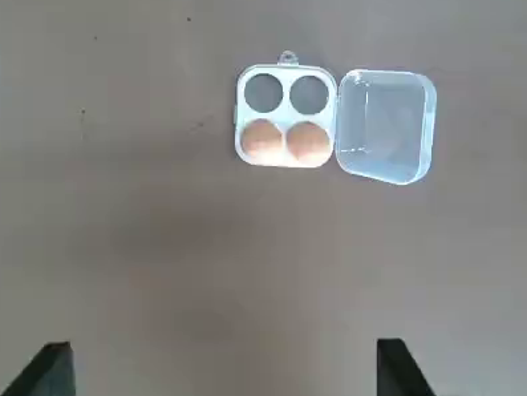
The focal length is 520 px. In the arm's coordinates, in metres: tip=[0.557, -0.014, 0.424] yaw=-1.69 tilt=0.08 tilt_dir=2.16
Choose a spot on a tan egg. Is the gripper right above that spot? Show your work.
Tan egg: at (307, 141)
Where the gripper would land: (274, 154)
Gap right in the picture ≈ 0.034 m
Gap up in the picture ≈ 0.013 m
Picture right, in the arm's axes = (cos(yaw), sin(yaw)) = (cos(-1.69), sin(-1.69)) = (-0.119, -0.993)
Picture up, in the arm's axes = (-sin(yaw), cos(yaw)) = (0.993, -0.119)
Move = gap right × picture right + gap up × picture up = 0.034 × (-0.119, -0.993) + 0.013 × (0.993, -0.119) = (0.009, -0.035) m
New position = tip + move = (0.557, -0.014) + (0.009, -0.035) = (0.566, -0.049) m
Length of the move = √(0.009² + (-0.035)²) = 0.036 m
Lined up (within 0.02 m)? 0.036 ≥ 0.02, so no
